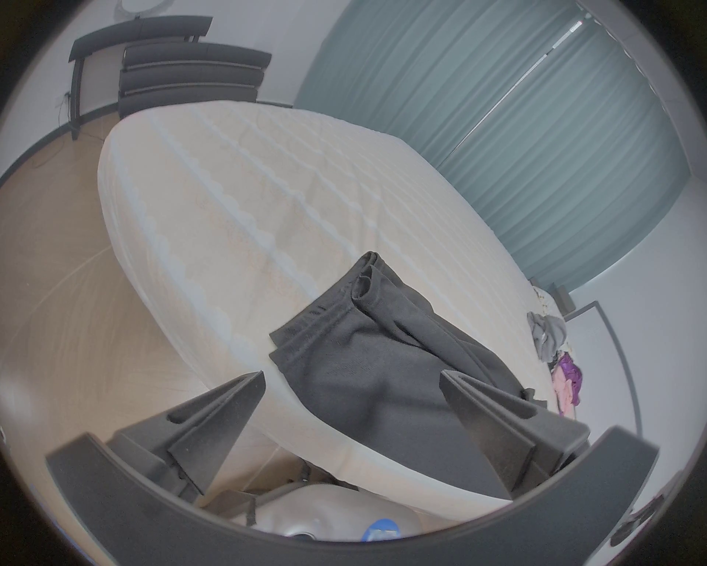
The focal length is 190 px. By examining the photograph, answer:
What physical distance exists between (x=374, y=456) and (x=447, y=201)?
796 mm

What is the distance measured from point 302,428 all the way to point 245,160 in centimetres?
30.1

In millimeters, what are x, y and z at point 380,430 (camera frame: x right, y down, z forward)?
(21, 116, 127)

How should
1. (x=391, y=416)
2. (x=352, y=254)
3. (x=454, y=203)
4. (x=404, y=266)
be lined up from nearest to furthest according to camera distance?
(x=391, y=416) < (x=352, y=254) < (x=404, y=266) < (x=454, y=203)

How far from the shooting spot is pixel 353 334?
16.0 cm

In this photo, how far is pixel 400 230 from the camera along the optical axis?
0.311 meters

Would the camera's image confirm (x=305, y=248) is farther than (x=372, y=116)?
No

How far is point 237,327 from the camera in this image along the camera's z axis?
123mm

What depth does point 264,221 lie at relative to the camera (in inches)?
6.87

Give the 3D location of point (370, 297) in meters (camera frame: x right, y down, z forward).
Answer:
(0.015, 0.013, 0.171)

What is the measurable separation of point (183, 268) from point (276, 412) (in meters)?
0.130

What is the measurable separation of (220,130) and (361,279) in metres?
0.317

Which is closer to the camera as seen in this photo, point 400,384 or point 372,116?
point 400,384

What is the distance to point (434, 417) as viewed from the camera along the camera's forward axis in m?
0.151

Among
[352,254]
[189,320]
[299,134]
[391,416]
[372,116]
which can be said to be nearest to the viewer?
[189,320]

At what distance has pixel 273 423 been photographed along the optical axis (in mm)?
116

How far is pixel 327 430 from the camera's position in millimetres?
119

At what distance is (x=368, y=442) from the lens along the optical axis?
121 millimetres

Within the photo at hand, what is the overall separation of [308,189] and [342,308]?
0.559 ft

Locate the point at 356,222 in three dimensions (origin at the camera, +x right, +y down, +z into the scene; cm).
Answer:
(0.5, -8.4, 25.6)

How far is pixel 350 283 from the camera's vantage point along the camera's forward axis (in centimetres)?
18.9

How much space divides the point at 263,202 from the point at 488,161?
1689mm

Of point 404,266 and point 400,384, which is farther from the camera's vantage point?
point 404,266
